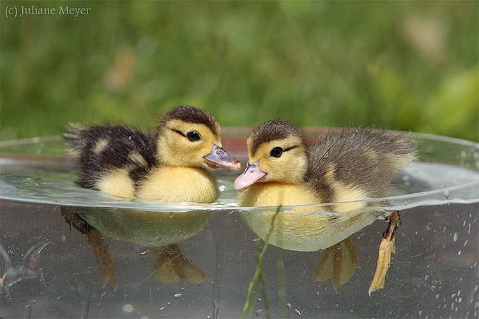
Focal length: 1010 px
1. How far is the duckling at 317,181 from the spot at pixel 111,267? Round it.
~14 cm
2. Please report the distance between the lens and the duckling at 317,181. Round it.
~65 cm
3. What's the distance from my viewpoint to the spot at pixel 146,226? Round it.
~62 cm
